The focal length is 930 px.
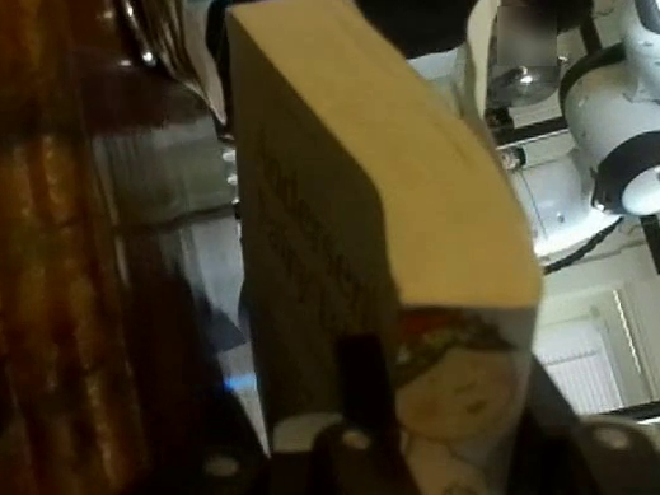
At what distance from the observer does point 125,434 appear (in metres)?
0.15

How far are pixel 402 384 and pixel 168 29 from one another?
0.14m

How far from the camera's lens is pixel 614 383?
8.833 ft

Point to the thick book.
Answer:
(314, 233)

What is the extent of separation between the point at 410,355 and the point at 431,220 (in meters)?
0.02

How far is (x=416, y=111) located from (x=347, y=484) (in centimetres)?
6.8

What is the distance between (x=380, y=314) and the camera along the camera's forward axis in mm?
141

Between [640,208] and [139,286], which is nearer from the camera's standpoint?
[139,286]

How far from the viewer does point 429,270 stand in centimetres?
13.5

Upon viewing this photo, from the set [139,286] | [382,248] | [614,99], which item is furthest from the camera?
[614,99]

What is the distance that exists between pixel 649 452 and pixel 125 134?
0.402 ft

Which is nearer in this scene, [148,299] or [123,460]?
[123,460]

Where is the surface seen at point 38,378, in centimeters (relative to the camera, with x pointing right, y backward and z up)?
(-4.8, -14.9, -2.1)

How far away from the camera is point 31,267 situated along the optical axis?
0.15 metres

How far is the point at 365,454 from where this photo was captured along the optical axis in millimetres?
123

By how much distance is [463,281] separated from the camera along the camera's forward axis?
134 mm

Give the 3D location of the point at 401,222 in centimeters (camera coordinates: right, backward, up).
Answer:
(1.0, -14.0, 0.4)

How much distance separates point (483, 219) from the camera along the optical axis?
141mm
